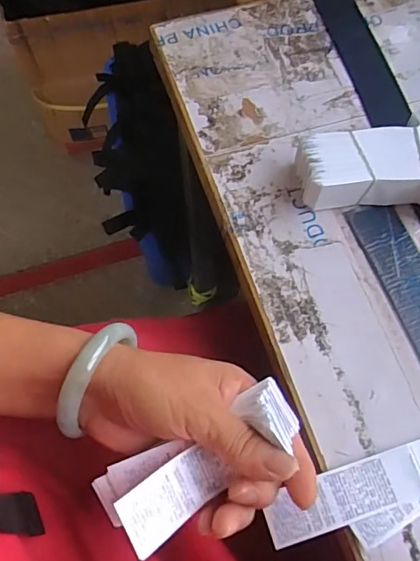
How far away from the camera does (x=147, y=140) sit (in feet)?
2.99

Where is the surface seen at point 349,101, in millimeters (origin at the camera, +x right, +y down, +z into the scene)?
(121, -156, 417)

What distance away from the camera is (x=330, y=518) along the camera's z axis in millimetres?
290

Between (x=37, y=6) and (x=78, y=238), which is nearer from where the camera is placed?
(x=37, y=6)

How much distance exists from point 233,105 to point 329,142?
9.9cm

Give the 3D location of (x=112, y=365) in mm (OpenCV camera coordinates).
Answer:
(-52, 46, 267)

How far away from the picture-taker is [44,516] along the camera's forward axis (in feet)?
0.93

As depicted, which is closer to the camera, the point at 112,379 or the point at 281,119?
the point at 112,379

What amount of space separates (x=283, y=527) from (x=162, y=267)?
0.66 meters

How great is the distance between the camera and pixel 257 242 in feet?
1.20

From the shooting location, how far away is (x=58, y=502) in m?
0.30

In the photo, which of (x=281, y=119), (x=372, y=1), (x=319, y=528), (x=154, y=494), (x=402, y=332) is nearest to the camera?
(x=154, y=494)

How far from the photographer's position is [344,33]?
1.497 ft

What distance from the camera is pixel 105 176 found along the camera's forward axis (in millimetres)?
910

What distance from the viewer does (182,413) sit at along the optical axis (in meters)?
0.25

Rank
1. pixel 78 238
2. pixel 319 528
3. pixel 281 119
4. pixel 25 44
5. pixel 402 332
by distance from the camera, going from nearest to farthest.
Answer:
pixel 319 528 < pixel 402 332 < pixel 281 119 < pixel 25 44 < pixel 78 238

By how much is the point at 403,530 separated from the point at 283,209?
0.754 feet

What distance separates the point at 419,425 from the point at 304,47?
13.17 inches

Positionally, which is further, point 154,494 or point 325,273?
point 325,273

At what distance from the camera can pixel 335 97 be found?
1.372 feet

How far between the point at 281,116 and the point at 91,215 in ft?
2.73

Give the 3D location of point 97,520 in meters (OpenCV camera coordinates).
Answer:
(-0.067, 0.144, 0.298)

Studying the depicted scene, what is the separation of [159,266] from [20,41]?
52.1cm
